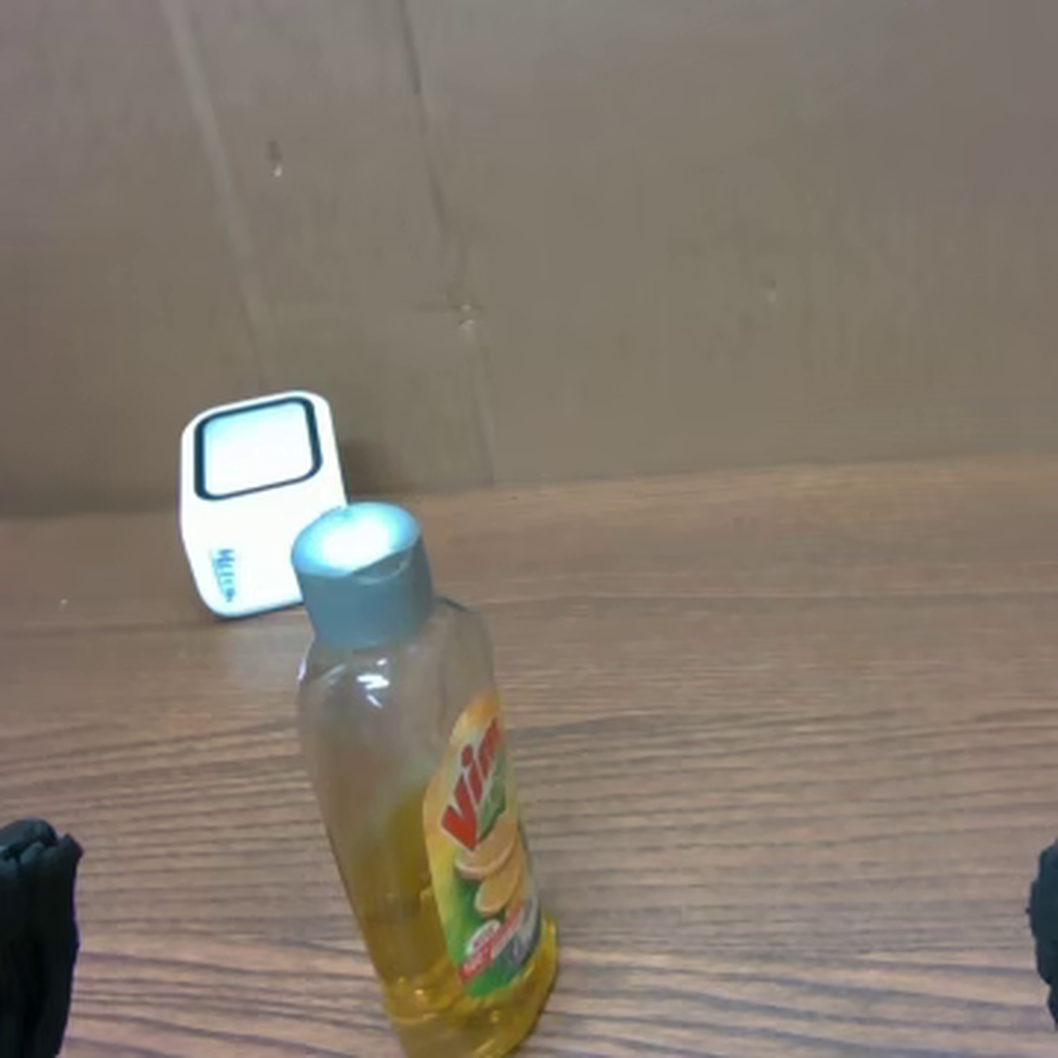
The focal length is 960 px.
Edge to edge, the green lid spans 1.2 inches.
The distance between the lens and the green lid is 8.5 inches.
